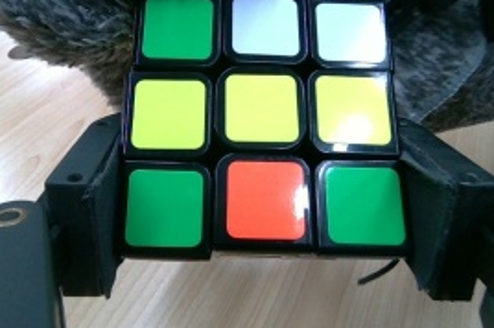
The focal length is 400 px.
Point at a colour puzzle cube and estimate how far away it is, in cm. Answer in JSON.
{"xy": [260, 142], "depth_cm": 8.5}
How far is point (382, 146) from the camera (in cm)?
8.5
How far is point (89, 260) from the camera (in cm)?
7.3
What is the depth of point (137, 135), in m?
0.086
